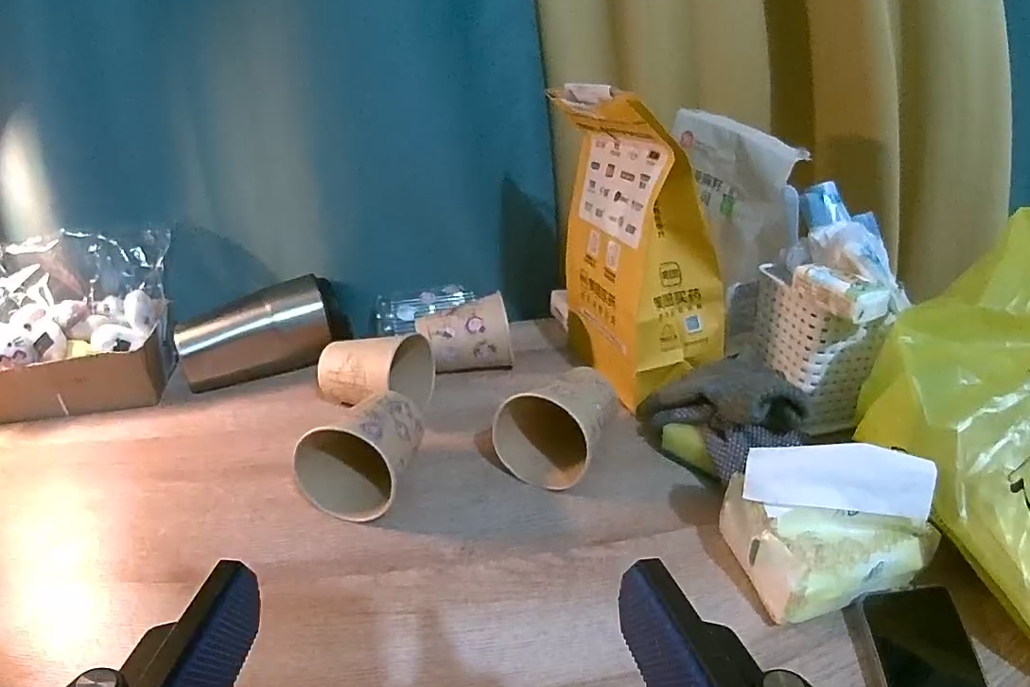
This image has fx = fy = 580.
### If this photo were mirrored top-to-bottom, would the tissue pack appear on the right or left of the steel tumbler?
right

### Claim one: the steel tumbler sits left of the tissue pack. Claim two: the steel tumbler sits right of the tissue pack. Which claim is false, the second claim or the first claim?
the second claim

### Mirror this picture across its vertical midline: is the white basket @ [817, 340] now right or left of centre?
left

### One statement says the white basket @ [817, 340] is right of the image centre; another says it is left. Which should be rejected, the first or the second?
the second

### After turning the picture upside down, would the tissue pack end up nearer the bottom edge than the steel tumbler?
no

